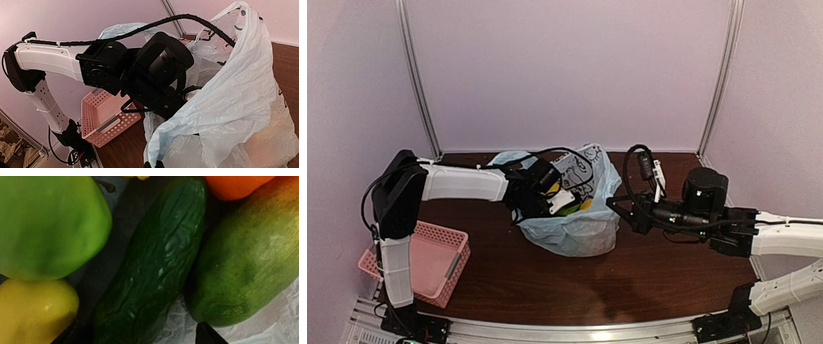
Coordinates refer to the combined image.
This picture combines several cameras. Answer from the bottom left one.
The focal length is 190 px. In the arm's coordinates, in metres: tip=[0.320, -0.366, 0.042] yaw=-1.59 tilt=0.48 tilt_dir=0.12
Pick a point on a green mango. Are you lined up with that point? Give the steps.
Green mango: at (260, 256)
Going straight down, the gripper lands at: (140, 332)
Offset right in the picture ~ 0.055 m
Offset up in the picture ~ 0.042 m
Picture right, in the arm's axes = (cos(yaw), sin(yaw)) = (cos(-1.59), sin(-1.59)) = (-0.019, -1.000)
Picture up, in the arm's axes = (-sin(yaw), cos(yaw)) = (1.000, -0.019)
Move = offset right * picture right + offset up * picture up = 0.055 * (-0.019, -1.000) + 0.042 * (1.000, -0.019) = (0.041, -0.056) m
New position = tip + move = (0.320, -0.366) + (0.041, -0.056) = (0.361, -0.422) m
Length of the move = sqrt(0.041**2 + (-0.056)**2) = 0.069 m
Lined up (within 0.02 m)? 0.069 >= 0.02, so no
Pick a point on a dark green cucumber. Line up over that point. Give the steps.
Dark green cucumber: at (150, 272)
Going straight down, the gripper lands at: (140, 332)
Offset right in the picture ~ 0.005 m
Offset up in the picture ~ 0.035 m
Picture right, in the arm's axes = (cos(yaw), sin(yaw)) = (cos(-1.59), sin(-1.59)) = (-0.019, -1.000)
Picture up, in the arm's axes = (-sin(yaw), cos(yaw)) = (1.000, -0.019)
Move = offset right * picture right + offset up * picture up = 0.005 * (-0.019, -1.000) + 0.035 * (1.000, -0.019) = (0.035, -0.006) m
New position = tip + move = (0.320, -0.366) + (0.035, -0.006) = (0.355, -0.372) m
Length of the move = sqrt(0.035**2 + (-0.006)**2) = 0.036 m
Lined up before the move (within 0.02 m)? 0.036 >= 0.02, so no
